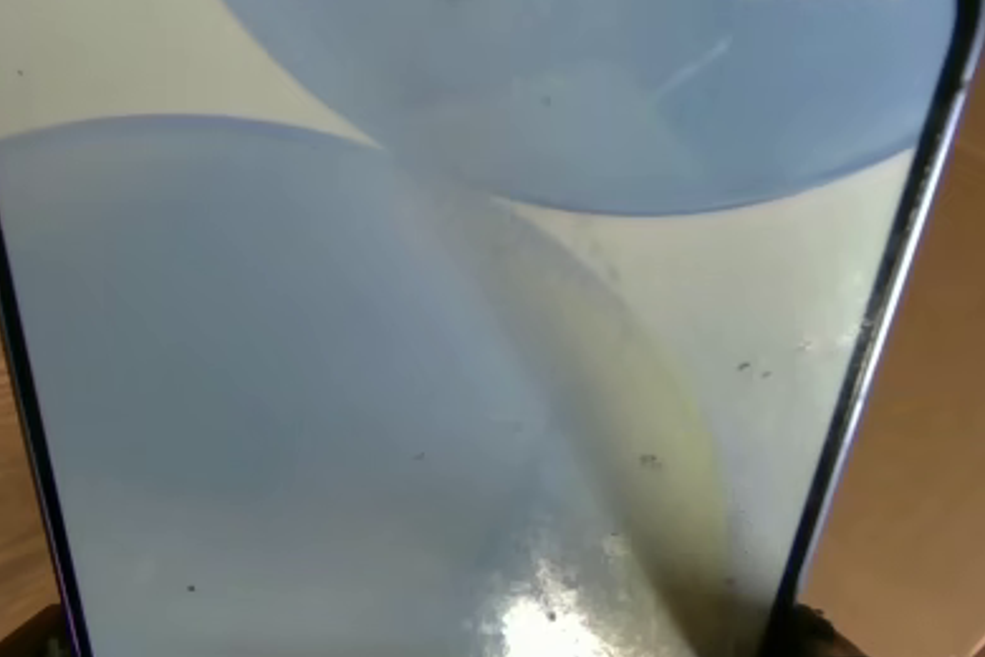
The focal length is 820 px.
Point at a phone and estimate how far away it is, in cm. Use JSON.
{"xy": [453, 183], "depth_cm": 6.7}
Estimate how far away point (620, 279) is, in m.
0.070
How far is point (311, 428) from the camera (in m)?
0.077
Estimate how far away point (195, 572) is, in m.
0.084
